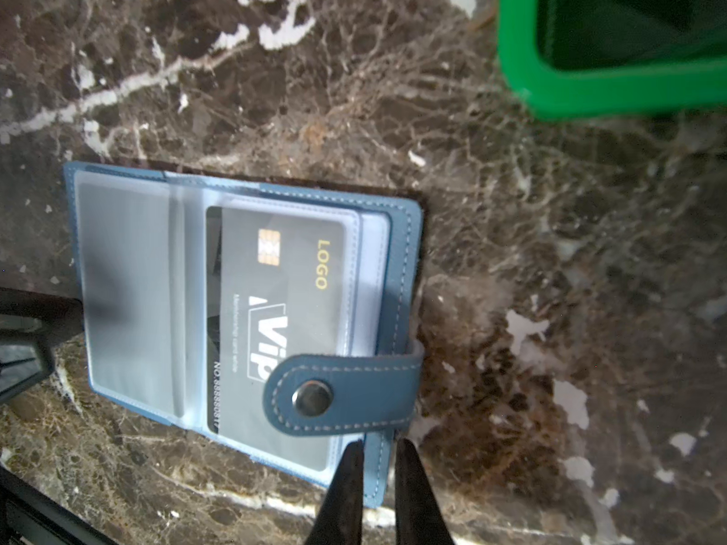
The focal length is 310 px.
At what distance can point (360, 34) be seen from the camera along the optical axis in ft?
0.316

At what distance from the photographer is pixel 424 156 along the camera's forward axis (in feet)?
0.307

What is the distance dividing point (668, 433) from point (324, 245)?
111 mm

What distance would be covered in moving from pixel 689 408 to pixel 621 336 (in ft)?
0.080

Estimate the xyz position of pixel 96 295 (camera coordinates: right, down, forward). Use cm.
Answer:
(-11.9, 1.0, 14.2)

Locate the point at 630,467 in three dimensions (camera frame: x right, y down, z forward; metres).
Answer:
(0.078, 0.053, 0.083)

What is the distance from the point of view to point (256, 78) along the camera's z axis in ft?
0.362

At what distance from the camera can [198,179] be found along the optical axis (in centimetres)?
12.3

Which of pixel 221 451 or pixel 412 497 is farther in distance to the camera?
pixel 221 451

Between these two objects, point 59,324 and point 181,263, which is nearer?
point 181,263

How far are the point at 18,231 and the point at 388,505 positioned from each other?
0.224m

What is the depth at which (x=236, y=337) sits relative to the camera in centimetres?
11.6

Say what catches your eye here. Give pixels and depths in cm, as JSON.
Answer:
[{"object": "black VIP card", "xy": [274, 292], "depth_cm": 10.8}]

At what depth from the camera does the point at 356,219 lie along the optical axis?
0.095m

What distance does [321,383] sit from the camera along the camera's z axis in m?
0.078

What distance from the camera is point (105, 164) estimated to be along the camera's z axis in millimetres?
141

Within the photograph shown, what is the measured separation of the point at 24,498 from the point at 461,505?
0.283 meters

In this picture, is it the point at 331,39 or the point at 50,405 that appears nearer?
the point at 331,39
